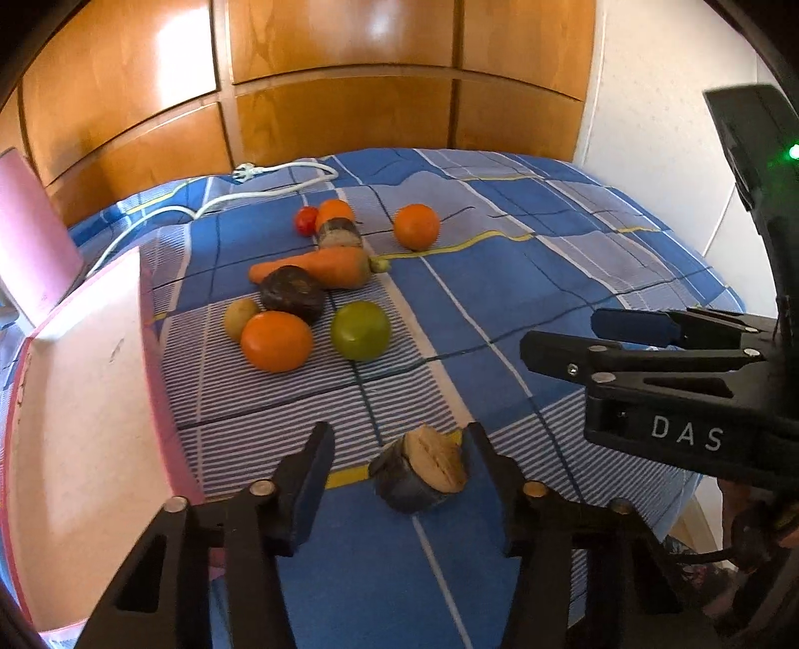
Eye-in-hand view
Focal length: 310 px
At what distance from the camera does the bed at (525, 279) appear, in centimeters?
21.9 centimeters
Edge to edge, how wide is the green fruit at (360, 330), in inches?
1.3 inches
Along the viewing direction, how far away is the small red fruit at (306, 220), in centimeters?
25.1 centimeters
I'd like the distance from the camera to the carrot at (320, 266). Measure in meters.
0.193 meters
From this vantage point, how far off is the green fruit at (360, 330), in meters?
0.152 meters
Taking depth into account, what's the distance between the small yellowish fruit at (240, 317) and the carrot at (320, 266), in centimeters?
6.2 centimeters
